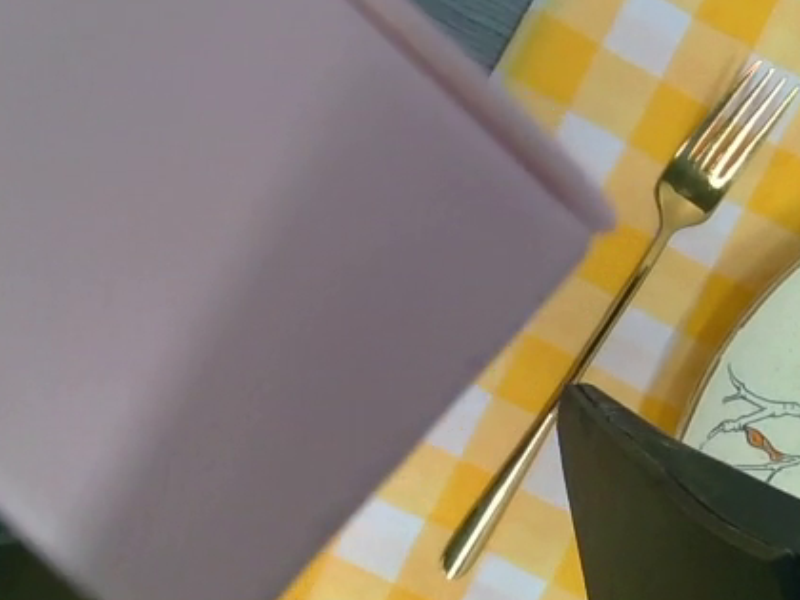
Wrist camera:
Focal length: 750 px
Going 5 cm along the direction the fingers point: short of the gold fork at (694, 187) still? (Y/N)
Y.
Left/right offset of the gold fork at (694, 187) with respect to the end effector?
The lateral offset of the gold fork at (694, 187) from the gripper fingertips is 10.8 cm to the right.
